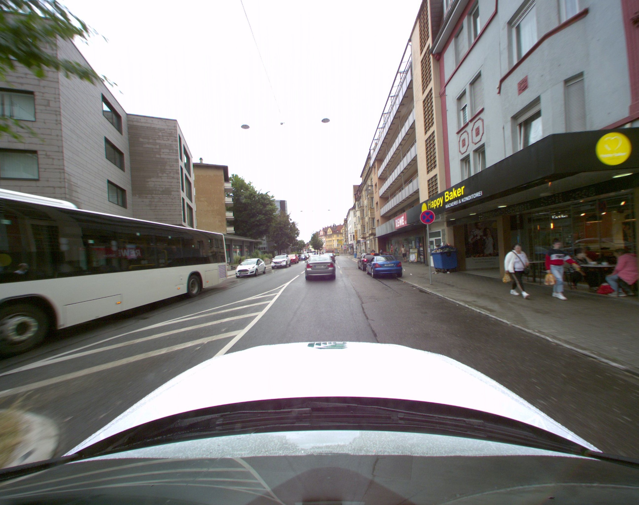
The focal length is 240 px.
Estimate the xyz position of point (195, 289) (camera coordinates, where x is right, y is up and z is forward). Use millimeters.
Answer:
(-5613, -1666, 10467)

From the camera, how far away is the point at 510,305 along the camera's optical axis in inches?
237

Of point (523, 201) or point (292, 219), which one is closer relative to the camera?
point (523, 201)

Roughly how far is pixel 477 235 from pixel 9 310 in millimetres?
17497

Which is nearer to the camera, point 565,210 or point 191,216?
point 565,210

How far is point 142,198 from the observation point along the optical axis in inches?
972

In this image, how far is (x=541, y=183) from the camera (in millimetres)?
5891

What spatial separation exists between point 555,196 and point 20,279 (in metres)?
13.4

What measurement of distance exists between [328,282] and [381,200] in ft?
81.0

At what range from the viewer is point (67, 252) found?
5.41 m

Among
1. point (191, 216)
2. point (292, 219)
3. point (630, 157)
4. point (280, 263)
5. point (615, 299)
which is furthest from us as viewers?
point (292, 219)

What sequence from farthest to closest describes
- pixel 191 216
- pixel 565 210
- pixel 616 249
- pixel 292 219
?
pixel 292 219 → pixel 191 216 → pixel 565 210 → pixel 616 249

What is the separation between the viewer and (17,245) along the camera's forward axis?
5.07 metres

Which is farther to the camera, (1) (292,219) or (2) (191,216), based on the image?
(1) (292,219)

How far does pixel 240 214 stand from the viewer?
176 ft

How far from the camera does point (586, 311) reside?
16.6ft

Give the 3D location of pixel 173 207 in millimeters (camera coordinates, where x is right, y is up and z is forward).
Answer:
(-16140, 4681, 25680)

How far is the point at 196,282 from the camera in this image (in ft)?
35.3

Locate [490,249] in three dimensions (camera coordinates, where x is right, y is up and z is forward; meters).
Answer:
(9.62, 0.11, 13.78)

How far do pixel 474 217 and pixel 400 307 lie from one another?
25.9ft

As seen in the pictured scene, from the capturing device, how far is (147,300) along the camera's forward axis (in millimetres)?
7564

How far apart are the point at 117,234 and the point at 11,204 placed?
4997 mm

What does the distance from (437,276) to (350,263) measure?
1807 cm
